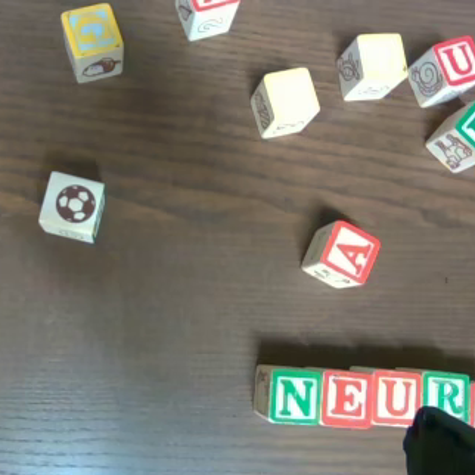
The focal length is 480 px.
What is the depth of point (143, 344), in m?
0.29
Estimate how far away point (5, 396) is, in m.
0.28
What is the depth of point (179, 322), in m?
0.29
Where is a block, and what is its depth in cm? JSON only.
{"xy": [89, 24], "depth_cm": 27.8}
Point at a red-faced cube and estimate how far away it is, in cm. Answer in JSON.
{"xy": [338, 263], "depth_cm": 27.7}
